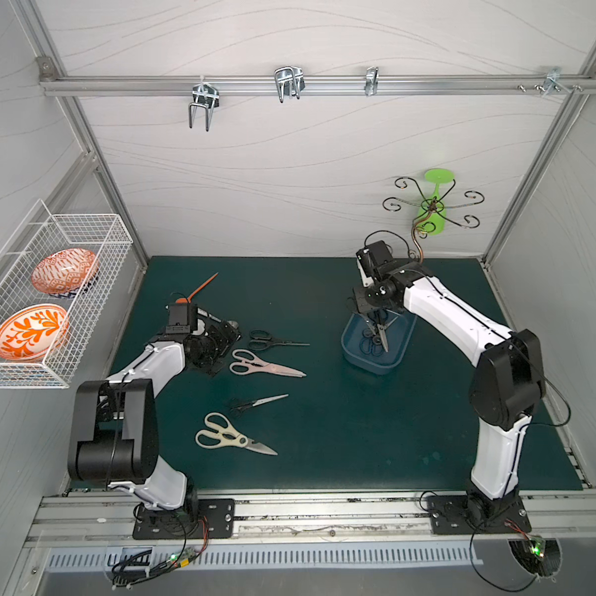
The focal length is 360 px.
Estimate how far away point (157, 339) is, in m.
0.686
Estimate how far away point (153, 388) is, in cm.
49.8
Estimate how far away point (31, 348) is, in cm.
63.5
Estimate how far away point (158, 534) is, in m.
0.733
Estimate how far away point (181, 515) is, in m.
0.654
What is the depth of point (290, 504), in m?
0.778
